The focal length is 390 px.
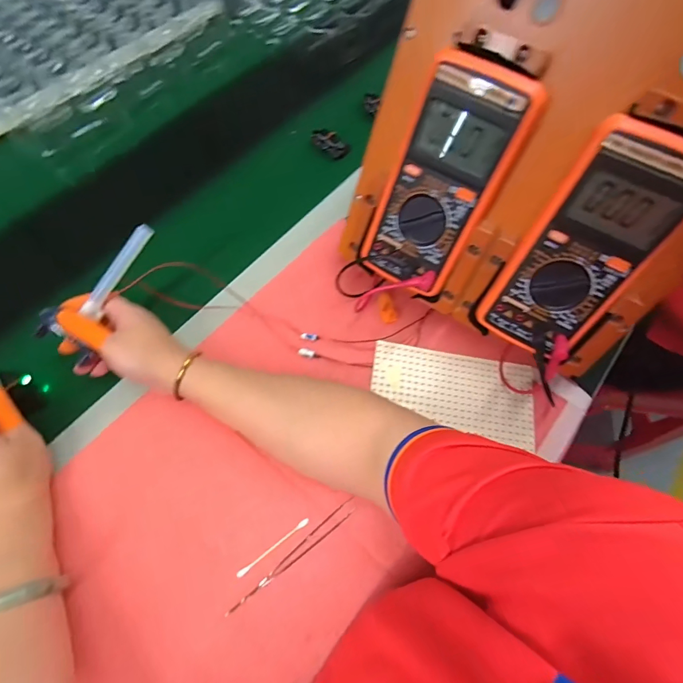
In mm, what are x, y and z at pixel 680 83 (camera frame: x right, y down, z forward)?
(229, -174, 263)

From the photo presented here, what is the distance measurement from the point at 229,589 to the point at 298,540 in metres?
0.067

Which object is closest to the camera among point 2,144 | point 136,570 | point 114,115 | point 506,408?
point 136,570

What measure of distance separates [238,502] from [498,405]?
0.272 meters

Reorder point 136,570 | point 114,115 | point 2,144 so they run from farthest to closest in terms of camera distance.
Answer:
1. point 114,115
2. point 2,144
3. point 136,570

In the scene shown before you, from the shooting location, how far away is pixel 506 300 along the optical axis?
1.124 ft

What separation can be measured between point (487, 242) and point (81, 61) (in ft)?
2.120

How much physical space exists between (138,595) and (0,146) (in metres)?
0.582

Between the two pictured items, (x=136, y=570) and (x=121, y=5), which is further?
(x=121, y=5)

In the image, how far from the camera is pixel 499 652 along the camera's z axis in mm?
179

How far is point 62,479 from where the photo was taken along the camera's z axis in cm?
34.8

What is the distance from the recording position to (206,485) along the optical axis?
1.182 feet

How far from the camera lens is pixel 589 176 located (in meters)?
0.274

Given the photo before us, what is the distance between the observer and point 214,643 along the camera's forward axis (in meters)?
0.307

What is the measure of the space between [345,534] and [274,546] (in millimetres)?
63

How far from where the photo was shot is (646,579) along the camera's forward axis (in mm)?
146

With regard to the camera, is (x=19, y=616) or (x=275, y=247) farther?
(x=275, y=247)

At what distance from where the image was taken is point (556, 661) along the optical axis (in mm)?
155

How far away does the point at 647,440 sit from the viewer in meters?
0.829

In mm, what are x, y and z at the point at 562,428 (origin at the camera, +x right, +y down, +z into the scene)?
(225, 88, 395)

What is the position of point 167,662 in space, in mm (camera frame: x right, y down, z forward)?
(-136, 251, 304)

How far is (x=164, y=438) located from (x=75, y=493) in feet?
0.277

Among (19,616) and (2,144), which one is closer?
(19,616)
